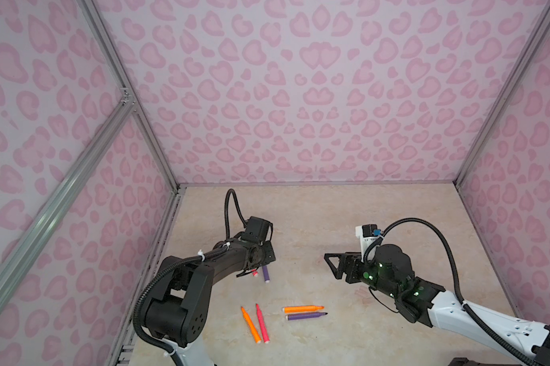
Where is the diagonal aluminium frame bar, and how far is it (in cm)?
(88, 156), 75.2 cm
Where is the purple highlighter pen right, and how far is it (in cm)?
(291, 316), 87.8 cm
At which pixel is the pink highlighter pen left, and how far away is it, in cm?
(260, 318), 87.4 cm
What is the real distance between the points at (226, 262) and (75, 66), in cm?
63.3
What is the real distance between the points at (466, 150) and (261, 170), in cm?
80.5
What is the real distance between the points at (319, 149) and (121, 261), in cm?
77.4
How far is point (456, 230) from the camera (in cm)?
109.0
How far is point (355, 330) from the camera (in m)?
0.859
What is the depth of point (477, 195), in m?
1.154
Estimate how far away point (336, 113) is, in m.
1.035
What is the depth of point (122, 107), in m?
0.897
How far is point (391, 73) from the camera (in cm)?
92.9
